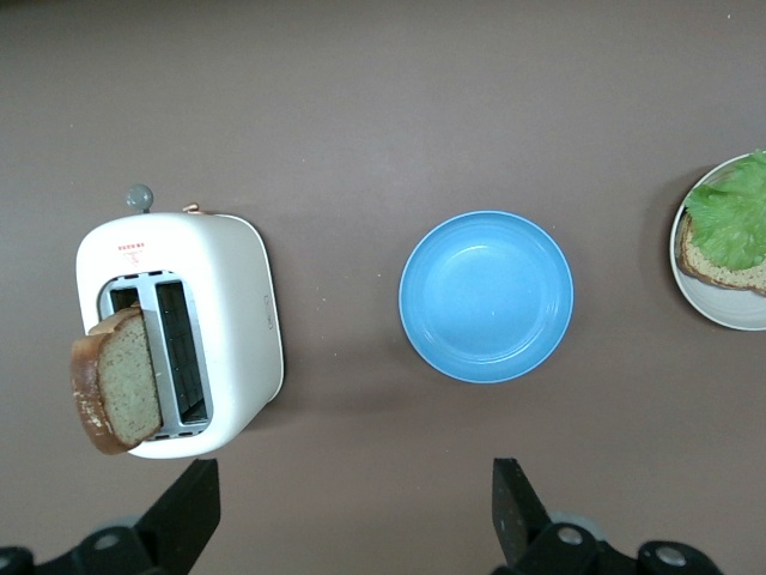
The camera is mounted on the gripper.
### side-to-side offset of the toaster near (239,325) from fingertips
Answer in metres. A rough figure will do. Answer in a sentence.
The side offset from the fingertips to the toaster near (239,325) works out to 0.13 metres to the left.

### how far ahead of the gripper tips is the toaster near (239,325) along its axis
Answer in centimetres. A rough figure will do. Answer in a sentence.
Along where the gripper points, the separation between its tips and the toaster near (239,325) is 27 centimetres.

